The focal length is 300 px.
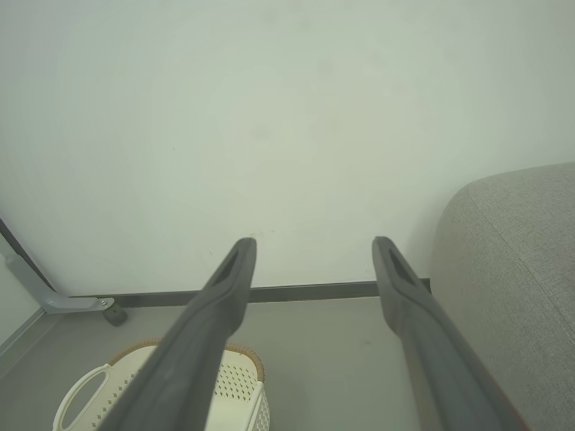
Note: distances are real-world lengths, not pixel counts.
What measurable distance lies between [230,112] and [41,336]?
2.867 ft

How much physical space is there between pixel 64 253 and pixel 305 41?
830 millimetres

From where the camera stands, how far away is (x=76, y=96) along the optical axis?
24.65 inches

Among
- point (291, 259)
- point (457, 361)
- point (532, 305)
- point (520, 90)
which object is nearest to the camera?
point (457, 361)

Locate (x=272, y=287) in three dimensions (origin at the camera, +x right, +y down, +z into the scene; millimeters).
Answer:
(-38, 191, 777)

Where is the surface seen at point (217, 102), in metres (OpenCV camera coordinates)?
(-0.124, -0.205, 0.572)

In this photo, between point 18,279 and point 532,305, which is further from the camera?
point 18,279

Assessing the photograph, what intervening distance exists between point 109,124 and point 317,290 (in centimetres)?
58.1

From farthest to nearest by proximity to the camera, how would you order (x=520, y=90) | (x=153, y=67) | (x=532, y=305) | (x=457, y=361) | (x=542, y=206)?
(x=153, y=67), (x=520, y=90), (x=542, y=206), (x=532, y=305), (x=457, y=361)

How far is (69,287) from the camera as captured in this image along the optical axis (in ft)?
3.066

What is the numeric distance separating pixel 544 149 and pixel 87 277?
45.25 inches

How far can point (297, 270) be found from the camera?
73.5 cm

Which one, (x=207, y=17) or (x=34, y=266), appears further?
(x=34, y=266)

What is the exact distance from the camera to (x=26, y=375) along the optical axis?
77.4 centimetres

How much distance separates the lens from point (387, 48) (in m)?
0.465

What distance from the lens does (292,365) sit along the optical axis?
2.022ft

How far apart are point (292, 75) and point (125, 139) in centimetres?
36.9

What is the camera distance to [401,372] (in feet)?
1.768

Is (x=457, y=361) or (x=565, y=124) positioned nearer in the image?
(x=457, y=361)

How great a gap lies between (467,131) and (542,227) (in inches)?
10.10

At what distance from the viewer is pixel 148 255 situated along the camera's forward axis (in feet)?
2.643

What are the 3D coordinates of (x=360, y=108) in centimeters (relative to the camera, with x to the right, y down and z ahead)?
(12.9, -18.7, 51.8)

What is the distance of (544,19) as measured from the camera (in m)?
0.391
